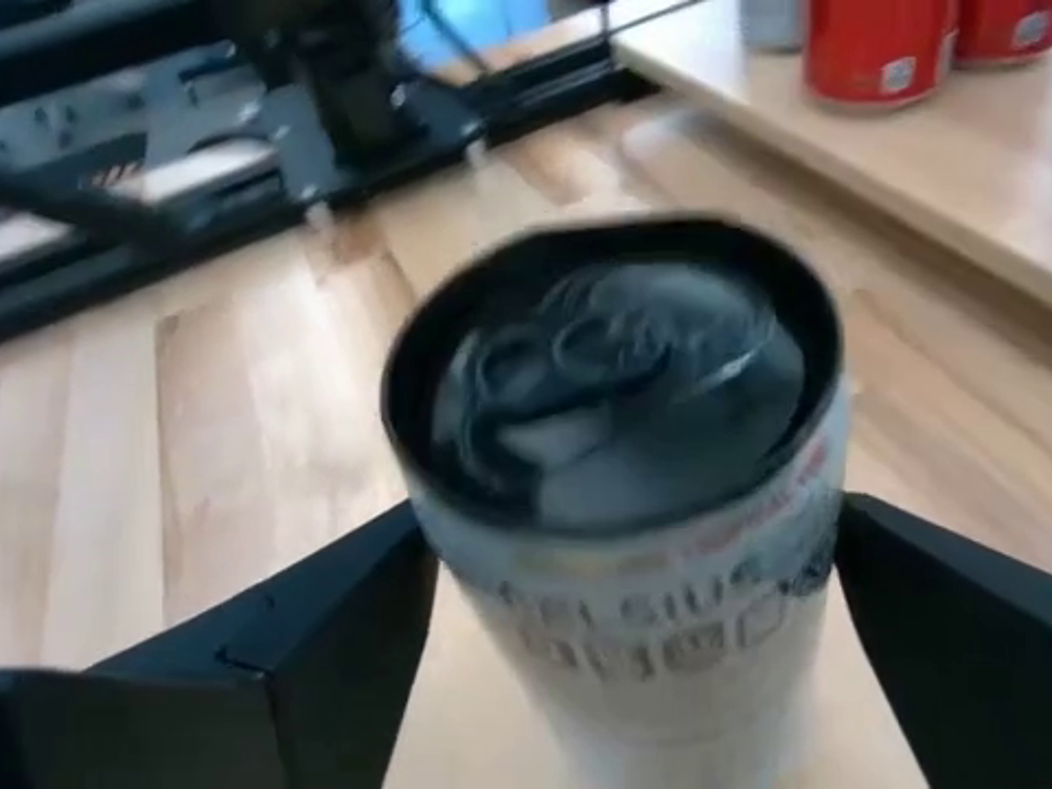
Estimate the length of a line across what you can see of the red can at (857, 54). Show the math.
Actual size ≈ 6.4 cm
Edge pixels: (805, 54), (952, 54)
Apparent size = 952 − 805 = 147 px
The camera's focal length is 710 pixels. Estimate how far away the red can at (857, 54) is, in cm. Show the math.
Depth = focal length × actual size ÷ apparent size = 710 × 6.4 ÷ 147 = 30.9 cm
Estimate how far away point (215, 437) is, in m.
0.326
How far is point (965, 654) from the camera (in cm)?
7.6
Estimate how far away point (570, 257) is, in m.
0.101
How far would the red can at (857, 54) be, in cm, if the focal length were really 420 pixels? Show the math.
Depth = focal length × actual size ÷ apparent size = 420 × 6.4 ÷ 147 = 18.3 cm
